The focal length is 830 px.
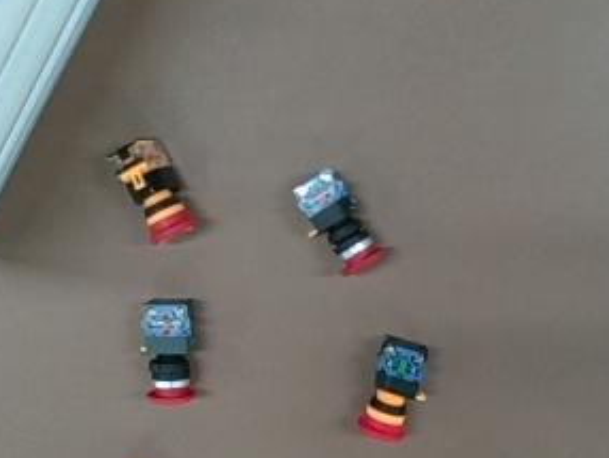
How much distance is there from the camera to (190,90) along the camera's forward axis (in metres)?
0.630

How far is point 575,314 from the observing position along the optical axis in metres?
0.635

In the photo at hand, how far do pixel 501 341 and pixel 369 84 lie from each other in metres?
0.224

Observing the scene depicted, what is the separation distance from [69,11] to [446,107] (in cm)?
28.4

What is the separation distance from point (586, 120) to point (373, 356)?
244 millimetres

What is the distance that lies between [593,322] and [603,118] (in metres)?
0.158

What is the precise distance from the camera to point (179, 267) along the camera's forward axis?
64.5cm

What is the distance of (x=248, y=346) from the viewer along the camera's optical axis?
25.57 inches

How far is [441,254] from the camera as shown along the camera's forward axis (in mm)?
635

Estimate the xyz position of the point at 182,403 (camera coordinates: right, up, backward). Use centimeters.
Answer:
(-9.7, -13.9, -65.8)

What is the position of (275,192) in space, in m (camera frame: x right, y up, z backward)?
(-0.021, 0.027, -0.636)

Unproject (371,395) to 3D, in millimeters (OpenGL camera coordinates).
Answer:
(54, -132, -649)

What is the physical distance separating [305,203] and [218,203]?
0.241ft

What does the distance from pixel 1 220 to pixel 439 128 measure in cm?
34.6

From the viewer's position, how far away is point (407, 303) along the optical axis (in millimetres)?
640

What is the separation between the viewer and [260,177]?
0.635 meters

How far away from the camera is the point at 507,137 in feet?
2.044

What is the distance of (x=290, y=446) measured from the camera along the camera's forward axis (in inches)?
25.86
